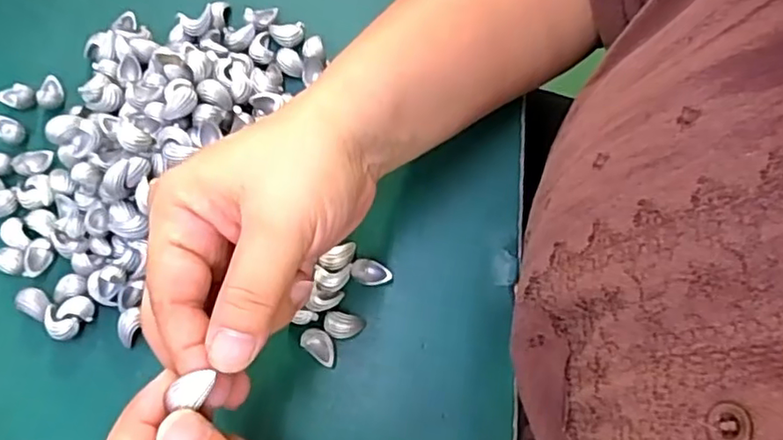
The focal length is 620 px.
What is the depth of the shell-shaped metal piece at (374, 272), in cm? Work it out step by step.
Edges: (350, 269), (393, 277)
True size: about 2.2 cm
Apparent size = sqrt((393 - 350)^2 + (277 - 269)^2) = 44 px
Distance from the camera = focal length * true size / apparent size = 620 * 2.2 / 44 = 31.0 cm
